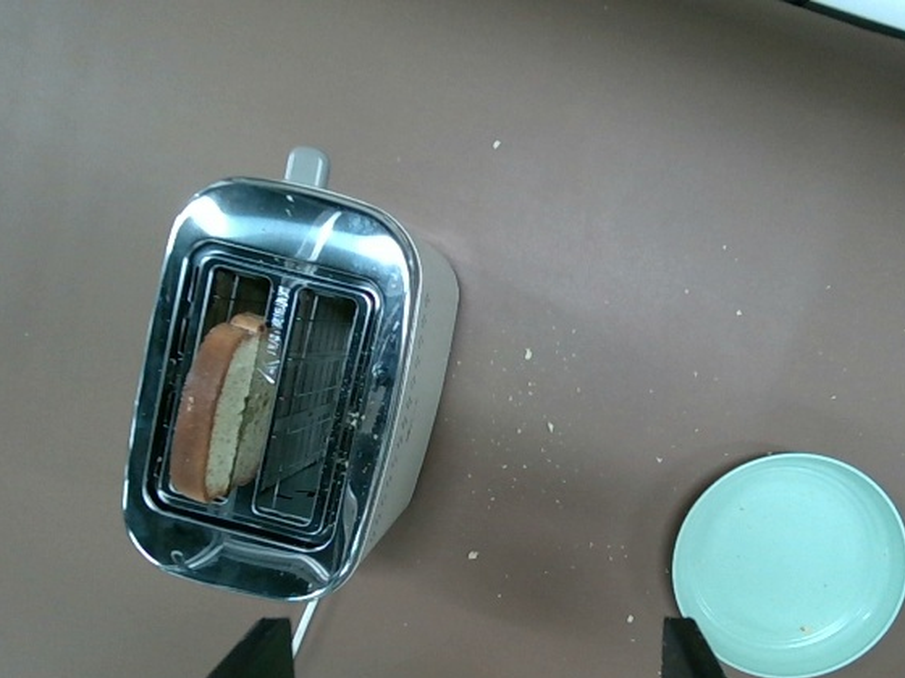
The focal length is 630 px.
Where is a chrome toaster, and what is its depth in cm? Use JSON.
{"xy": [280, 396], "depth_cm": 37.6}
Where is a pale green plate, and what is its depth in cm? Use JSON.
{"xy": [792, 565], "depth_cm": 54.5}
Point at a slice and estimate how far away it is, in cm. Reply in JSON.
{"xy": [225, 405], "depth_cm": 33.1}
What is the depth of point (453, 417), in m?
0.548
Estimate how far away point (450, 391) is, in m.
0.546
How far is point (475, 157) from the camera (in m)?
0.525
